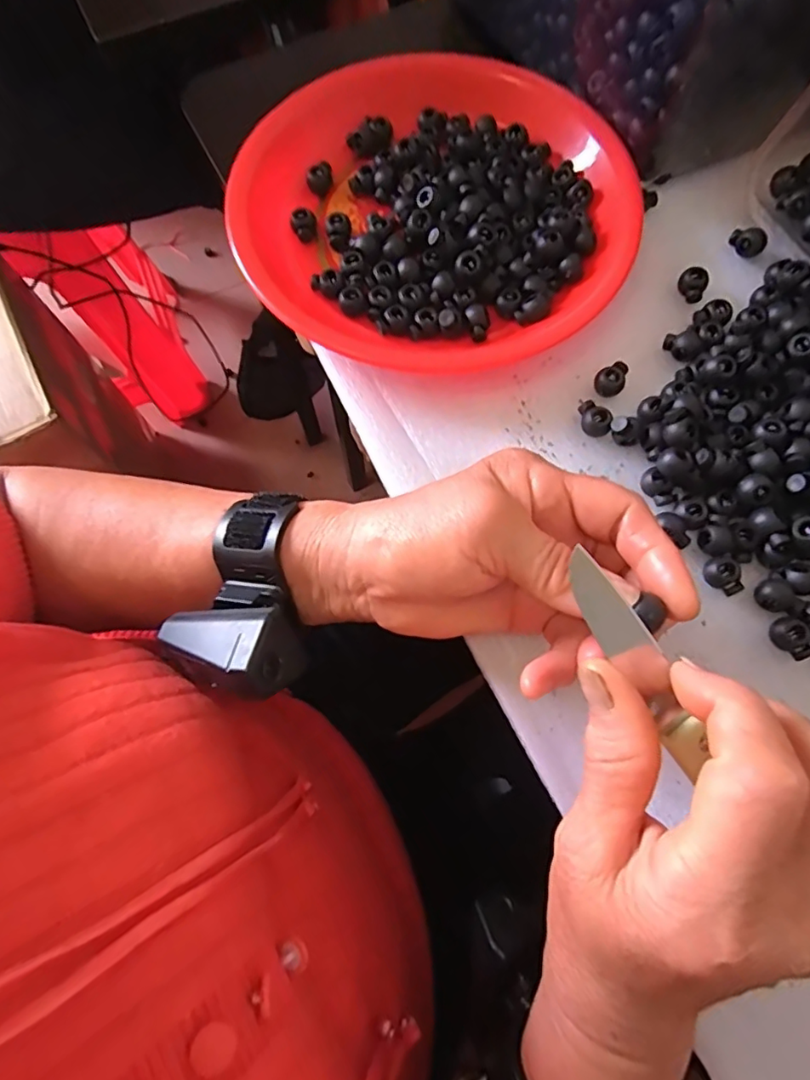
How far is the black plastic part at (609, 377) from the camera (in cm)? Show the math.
Endpoints: (612, 363), (612, 397)
Real size ~ 1.8 cm
Size in the image = 397 - 363 = 34 px
Focal length ~ 550 px
Distance = focal length * real size / size in the image = 550 * 1.8 / 34 = 29.1 cm
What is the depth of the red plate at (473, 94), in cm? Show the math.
Endpoints: (223, 213), (645, 213)
Real size ~ 24.9 cm
Size in the image = 645 - 223 = 422 px
Distance = focal length * real size / size in the image = 550 * 24.9 / 422 = 32.5 cm
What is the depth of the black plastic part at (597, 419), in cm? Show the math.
Endpoints: (592, 400), (593, 437)
Real size ~ 2.0 cm
Size in the image = sqrt((593 - 592)**2 + (437 - 400)**2) = 37 px
Distance = focal length * real size / size in the image = 550 * 2.0 / 37 = 29.7 cm
